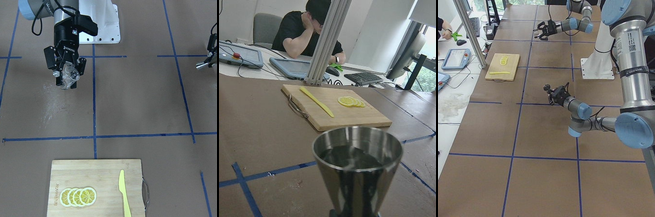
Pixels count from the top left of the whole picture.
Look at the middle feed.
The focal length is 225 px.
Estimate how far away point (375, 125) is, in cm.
74.8
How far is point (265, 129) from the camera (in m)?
0.52
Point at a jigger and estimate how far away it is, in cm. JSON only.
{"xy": [357, 171], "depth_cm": 18.1}
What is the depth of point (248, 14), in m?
2.45
